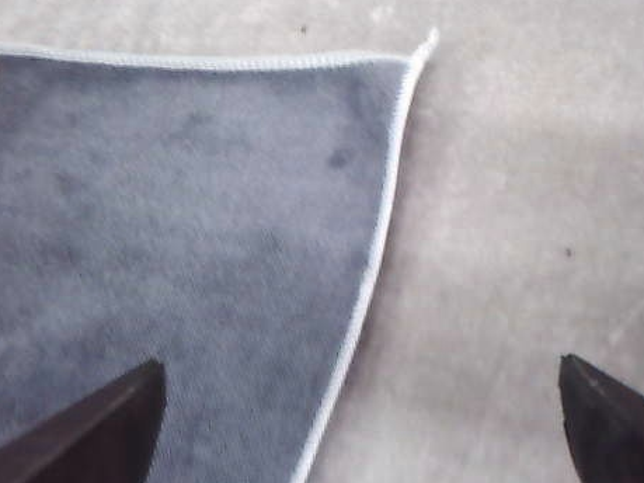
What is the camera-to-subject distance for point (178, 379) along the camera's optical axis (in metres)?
0.263

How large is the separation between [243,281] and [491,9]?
16.4cm

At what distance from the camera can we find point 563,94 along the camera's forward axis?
0.830 feet

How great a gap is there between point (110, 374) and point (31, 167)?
13.2cm

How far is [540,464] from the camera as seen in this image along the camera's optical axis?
20.6cm

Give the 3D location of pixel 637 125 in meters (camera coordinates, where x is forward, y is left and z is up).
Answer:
(0.237, -0.121, 0.045)

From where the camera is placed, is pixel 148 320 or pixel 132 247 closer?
pixel 148 320

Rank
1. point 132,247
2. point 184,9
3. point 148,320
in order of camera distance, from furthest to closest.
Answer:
1. point 184,9
2. point 132,247
3. point 148,320

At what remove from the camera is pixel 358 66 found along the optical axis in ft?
0.966

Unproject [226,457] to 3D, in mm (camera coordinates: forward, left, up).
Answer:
(243, 35, -81)

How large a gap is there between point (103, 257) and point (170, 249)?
3.5 cm

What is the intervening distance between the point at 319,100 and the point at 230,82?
52mm

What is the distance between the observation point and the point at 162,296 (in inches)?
11.11

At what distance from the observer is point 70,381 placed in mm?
279

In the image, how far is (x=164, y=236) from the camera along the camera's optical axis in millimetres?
295

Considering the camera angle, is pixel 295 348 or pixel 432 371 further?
pixel 295 348

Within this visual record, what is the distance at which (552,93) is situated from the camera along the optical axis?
255mm

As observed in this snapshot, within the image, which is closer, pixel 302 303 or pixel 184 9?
pixel 302 303

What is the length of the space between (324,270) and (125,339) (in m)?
0.091

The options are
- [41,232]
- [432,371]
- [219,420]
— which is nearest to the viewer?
[432,371]

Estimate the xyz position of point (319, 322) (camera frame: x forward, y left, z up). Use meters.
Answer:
(0.252, 0.001, -0.032)

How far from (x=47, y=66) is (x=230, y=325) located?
8.19 inches

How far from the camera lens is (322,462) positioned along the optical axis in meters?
0.231
